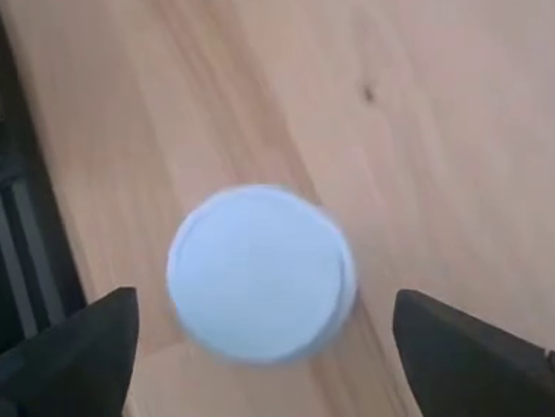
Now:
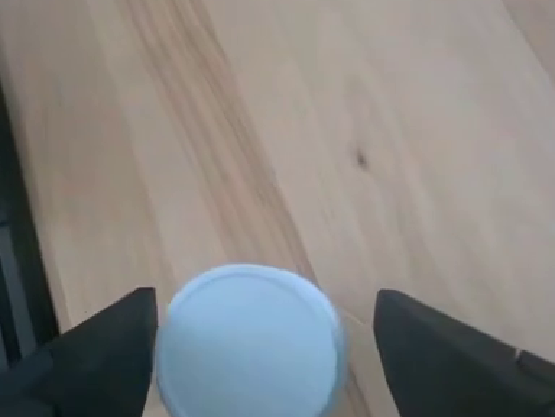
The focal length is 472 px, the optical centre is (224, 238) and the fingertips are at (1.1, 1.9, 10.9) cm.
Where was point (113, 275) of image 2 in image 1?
[128, 223]
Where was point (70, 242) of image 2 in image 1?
[84, 189]
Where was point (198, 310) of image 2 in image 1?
[207, 235]
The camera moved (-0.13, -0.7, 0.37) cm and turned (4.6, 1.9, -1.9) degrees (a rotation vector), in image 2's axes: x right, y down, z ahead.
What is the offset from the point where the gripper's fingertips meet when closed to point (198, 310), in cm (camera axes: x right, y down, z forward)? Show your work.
Match in image 1: (207, 235)
Lens distortion: small
Corrected for the turn = (207, 235) rotated by (-4.6, -1.9, 1.9) degrees = (191, 272)
Disparity in y = 272 - 310 = -38 px
Pixels from centre = 272 - 238 = 34 px
Depth = (focal length * move down - pixels from centre * move ahead) / disparity = (472 * (-0.7) - 34 * 0.37) / (-38) = (-330.4 - 12.58) / (-38) = -342.98 / (-38) = 9.0 cm
Right of the camera = (x - centre x) * depth / focal length = (198 - 224) * 9.0 / 472 = -0.5 cm
Down from the camera = (y - centre y) * depth / focal length = (310 - 238) * 9.0 / 472 = 1.4 cm
From the fingertips = (right, down, depth) - fingertips = (-0.5, 1.4, 9.0) - (1.1, 1.9, 10.9) = (-1.6, -0.5, -1.9) cm
Between the fingers? maybe
